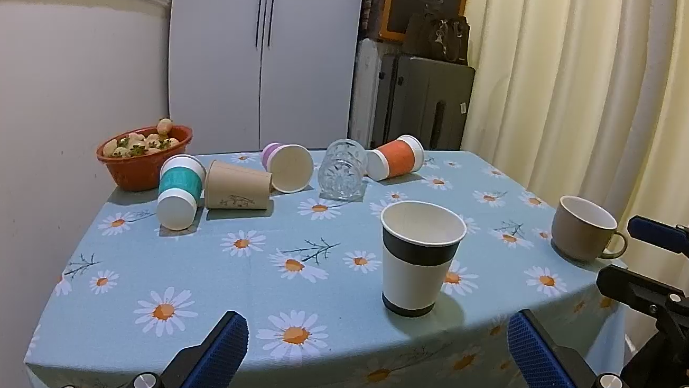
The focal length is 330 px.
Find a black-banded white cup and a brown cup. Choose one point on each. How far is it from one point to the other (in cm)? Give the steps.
Black-banded white cup: at (415, 281), depth ≈ 27.3 cm
Brown cup: at (230, 186), depth ≈ 39.4 cm
Offset in the image plane ≈ 24.6 cm
Depth offset = 39.4 - 27.3 = 12.1 cm
Straight-line distance = √(offset in the image plane² + depth offset²) = √(24.6² + 12.1²) = 27.4 cm
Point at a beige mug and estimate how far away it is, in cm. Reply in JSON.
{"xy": [582, 226], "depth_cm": 38.6}
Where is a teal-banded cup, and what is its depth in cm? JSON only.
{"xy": [183, 173], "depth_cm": 36.9}
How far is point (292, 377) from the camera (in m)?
0.245
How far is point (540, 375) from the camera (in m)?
0.080
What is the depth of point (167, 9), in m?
1.116
